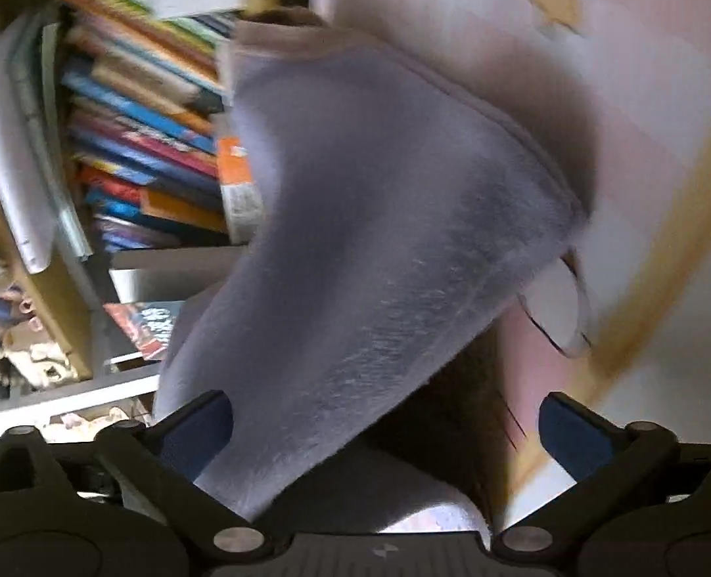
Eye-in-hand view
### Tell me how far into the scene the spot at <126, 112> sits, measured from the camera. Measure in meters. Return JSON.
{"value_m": 0.417}

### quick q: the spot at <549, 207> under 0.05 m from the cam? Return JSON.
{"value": false}

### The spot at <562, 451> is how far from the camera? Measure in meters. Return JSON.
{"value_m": 0.112}

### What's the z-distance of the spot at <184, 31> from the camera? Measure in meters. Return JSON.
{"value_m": 0.383}

